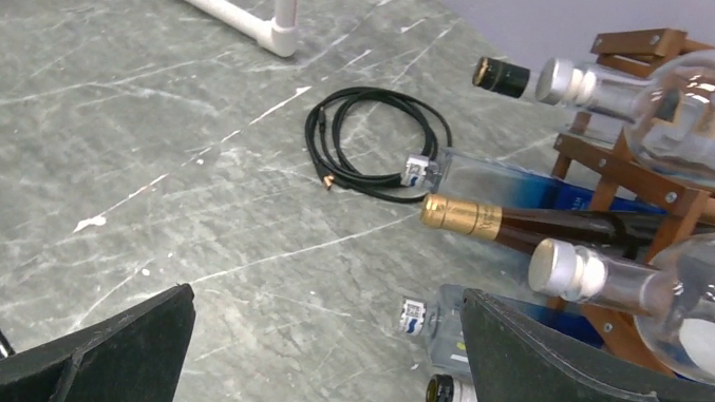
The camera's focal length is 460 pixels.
From the camera's own point of view, is the wine rack at (634, 51) toward its right or left?
=> Right
Should a person facing the camera turn right to look at the wine rack at (634, 51)?
=> No
